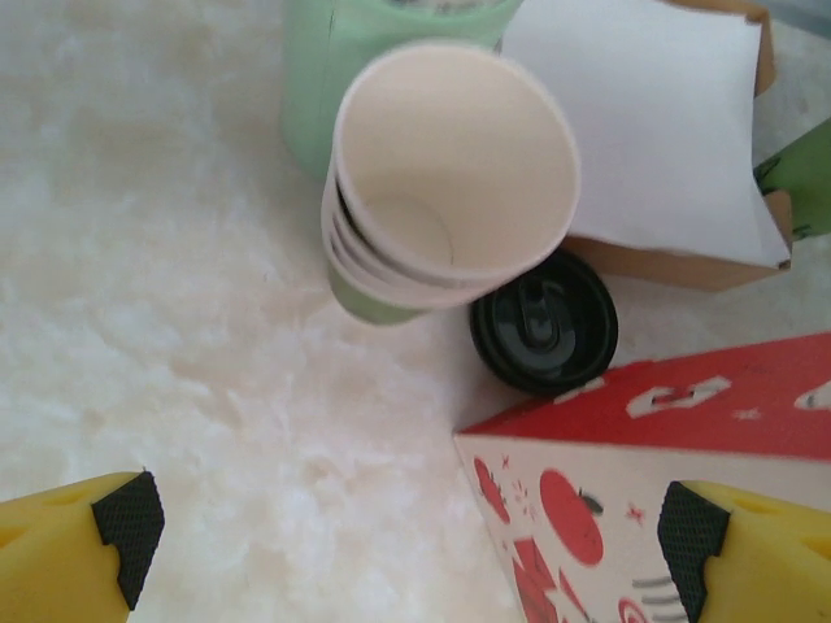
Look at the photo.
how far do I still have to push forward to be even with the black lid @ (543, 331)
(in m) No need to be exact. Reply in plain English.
Projected onto the approach axis, the distance from the fingertips to the black lid @ (543, 331) comes to 0.21 m.

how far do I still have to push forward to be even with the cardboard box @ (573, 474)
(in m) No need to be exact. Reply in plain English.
Projected onto the approach axis, the distance from the fingertips to the cardboard box @ (573, 474) comes to 0.08 m.

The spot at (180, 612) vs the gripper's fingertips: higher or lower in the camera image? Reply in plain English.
In the camera image, the spot at (180, 612) appears lower than the gripper's fingertips.

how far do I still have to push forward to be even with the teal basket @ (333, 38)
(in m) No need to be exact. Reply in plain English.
Projected onto the approach axis, the distance from the fingertips to the teal basket @ (333, 38) comes to 0.16 m.

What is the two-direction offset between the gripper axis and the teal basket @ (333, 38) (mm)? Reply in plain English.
To center the teal basket @ (333, 38) on the tool axis, the gripper moves 32 mm left and 83 mm up.

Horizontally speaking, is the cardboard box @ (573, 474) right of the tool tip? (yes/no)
yes

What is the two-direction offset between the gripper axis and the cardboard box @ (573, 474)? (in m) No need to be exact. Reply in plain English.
Aligning the claw with the cardboard box @ (573, 474) in the gripper's frame takes 0.06 m right and 0.07 m down.

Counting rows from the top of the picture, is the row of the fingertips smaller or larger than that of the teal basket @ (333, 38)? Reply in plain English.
The row number is larger for the fingertips.

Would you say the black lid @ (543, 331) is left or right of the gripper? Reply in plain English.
Measured against the claw, the black lid @ (543, 331) lies right.

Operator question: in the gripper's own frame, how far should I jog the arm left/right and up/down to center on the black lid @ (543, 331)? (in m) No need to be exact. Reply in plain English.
To center the black lid @ (543, 331) on the tool axis, the gripper moves 0.08 m right and 0.08 m down.

